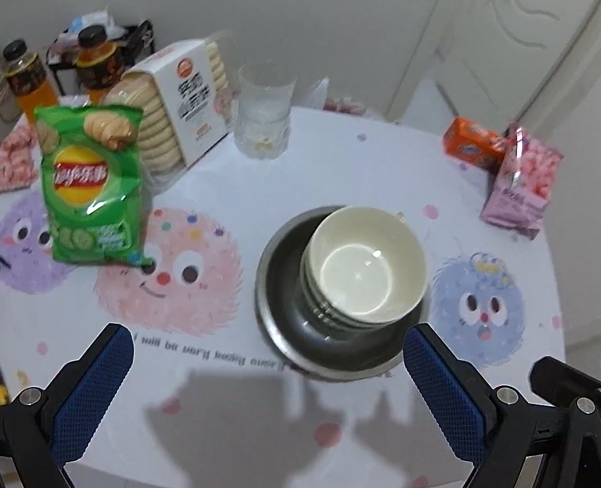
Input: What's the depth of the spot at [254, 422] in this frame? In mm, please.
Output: 306 millimeters
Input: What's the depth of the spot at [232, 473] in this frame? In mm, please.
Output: 277 millimeters
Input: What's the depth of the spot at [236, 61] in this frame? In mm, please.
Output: 994 millimeters
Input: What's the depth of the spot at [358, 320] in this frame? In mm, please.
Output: 269 millimeters
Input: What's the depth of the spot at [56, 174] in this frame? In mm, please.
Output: 261 millimeters
